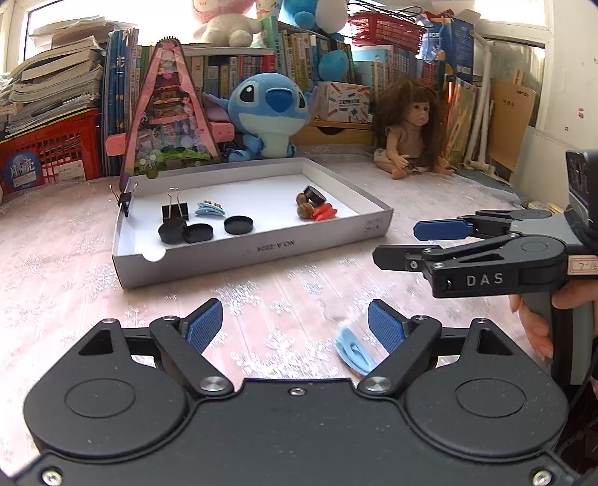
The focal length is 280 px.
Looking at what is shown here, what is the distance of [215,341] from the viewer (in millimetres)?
185

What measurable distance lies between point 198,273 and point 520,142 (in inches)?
36.37

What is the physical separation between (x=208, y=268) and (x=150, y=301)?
0.061 m

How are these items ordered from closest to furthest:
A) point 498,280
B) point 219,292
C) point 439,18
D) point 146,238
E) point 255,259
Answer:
point 498,280 < point 219,292 < point 255,259 < point 146,238 < point 439,18

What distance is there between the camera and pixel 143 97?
1.107 feet

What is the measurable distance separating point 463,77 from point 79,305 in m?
1.042

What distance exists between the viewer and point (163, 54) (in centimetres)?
31.8

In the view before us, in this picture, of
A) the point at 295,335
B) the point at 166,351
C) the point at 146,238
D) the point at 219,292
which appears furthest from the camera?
the point at 146,238

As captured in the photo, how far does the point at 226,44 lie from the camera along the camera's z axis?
0.486 m

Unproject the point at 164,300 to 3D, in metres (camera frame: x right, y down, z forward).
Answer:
(-0.111, 0.054, 0.210)

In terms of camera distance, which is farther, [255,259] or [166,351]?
[255,259]

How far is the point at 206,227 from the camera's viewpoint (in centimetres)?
30.4

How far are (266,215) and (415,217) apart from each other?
0.224 metres

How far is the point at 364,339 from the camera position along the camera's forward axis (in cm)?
19.8

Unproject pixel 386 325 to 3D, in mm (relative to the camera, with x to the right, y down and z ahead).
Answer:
(39, 39, 113)

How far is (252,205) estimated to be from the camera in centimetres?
37.7

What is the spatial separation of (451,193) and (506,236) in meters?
0.415

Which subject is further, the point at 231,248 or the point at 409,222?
the point at 409,222

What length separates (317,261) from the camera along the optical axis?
28.0 centimetres

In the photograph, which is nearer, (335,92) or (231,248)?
(231,248)

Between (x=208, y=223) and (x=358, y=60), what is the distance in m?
0.594

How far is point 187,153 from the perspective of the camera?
1.394 feet

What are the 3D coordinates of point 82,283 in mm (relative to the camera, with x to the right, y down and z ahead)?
(-206, 46, 207)
